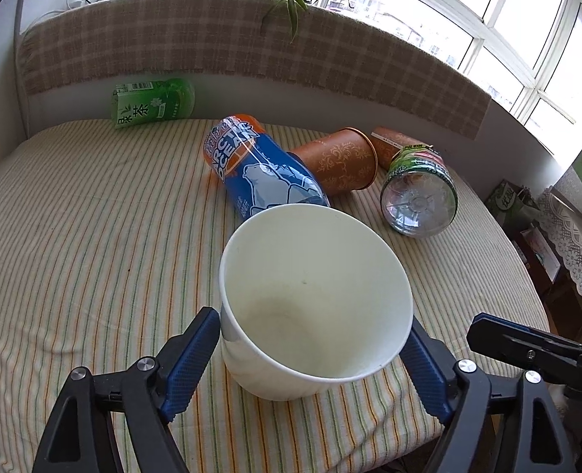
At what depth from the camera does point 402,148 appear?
30.6 cm

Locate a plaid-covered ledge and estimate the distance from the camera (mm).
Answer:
[261,50], 299 mm

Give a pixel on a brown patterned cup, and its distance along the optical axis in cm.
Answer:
(341,167), 22.9 cm

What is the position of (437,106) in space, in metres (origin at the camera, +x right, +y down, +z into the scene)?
(0.283, -0.258, 0.400)

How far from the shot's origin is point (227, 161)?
0.652ft

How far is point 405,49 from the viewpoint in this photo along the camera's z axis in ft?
1.019

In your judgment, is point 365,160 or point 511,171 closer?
point 365,160

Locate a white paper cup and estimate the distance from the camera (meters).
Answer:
[315, 302], 0.140 meters

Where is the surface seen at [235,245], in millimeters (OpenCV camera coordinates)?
(-20, 3, 93)

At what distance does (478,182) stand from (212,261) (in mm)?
756

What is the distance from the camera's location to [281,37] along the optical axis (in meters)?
0.287

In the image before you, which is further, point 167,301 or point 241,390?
point 167,301

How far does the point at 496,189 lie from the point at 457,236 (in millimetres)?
580

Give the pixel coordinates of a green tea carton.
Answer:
(152, 102)

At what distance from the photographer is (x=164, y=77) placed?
29.6 centimetres

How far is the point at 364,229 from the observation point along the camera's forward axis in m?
0.110

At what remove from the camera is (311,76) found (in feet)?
1.122

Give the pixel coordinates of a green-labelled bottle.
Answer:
(420, 193)

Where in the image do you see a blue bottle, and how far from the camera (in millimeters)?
[261, 172], 177 millimeters

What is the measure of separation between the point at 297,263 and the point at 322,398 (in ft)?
0.300

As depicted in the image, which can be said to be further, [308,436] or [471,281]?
[471,281]

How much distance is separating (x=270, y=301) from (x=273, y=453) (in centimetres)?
9.4

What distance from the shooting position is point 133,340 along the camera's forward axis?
0.133 meters
